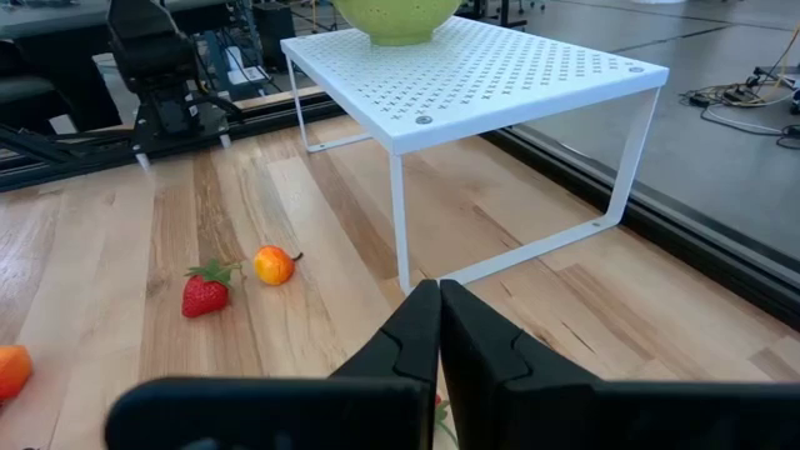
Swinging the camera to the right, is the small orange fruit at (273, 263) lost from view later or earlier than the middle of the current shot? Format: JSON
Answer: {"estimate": "earlier"}
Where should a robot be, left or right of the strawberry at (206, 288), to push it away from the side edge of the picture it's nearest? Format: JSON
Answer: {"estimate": "left"}
